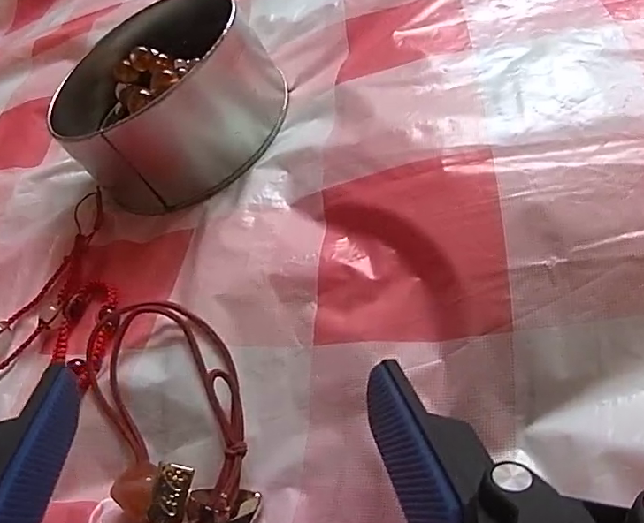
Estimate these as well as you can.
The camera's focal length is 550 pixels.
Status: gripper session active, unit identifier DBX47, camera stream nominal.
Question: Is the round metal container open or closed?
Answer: The round metal container is open.

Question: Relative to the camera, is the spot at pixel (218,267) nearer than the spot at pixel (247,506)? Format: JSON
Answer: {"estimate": false}

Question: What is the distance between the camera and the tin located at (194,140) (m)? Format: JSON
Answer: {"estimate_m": 0.199}

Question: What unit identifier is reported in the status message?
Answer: DBX47

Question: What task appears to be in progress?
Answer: The gripper appears to be handling or sorting beaded jewellery, possibly placing it into the metal container.

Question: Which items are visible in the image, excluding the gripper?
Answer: A round metal tin, amber-coloured beads, red cord jewellery and a checked tablecloth.

